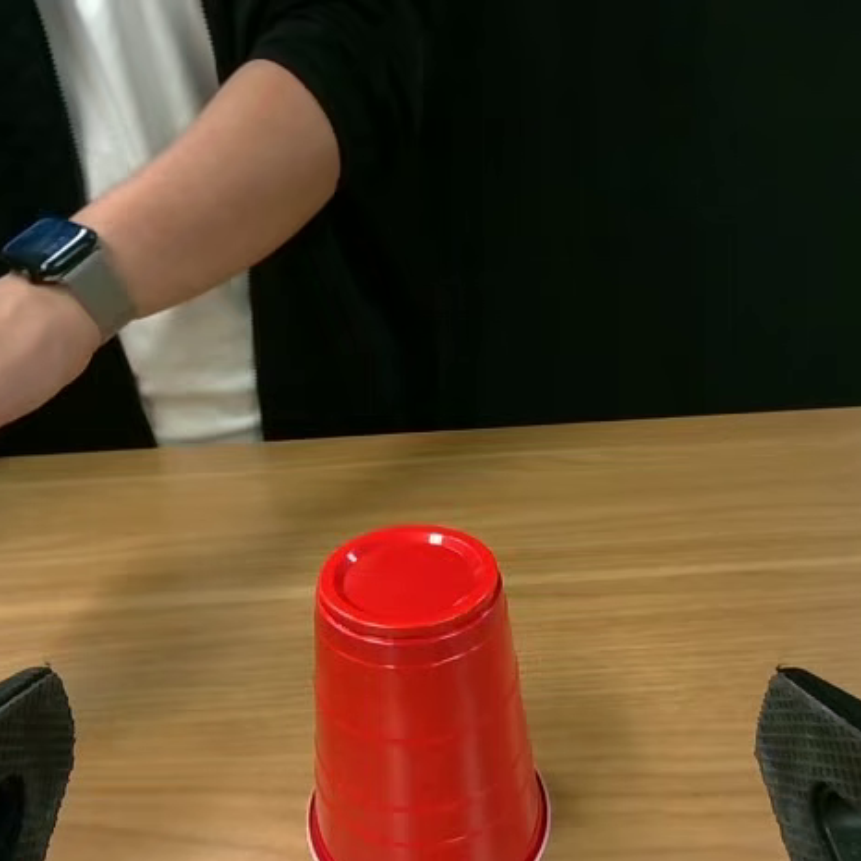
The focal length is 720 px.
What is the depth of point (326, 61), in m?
0.461
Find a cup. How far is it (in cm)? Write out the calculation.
Position in the image: (429, 799)
Edge pixels: (316, 706), (521, 706)
Apparent size = 521 - 316 = 205 px
Real size: about 7.0 cm
Distance from the camera = focal length * real size / apparent size = 720 * 7.0 / 205 = 24.6 cm
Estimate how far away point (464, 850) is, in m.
0.239
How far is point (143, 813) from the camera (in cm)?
29.5
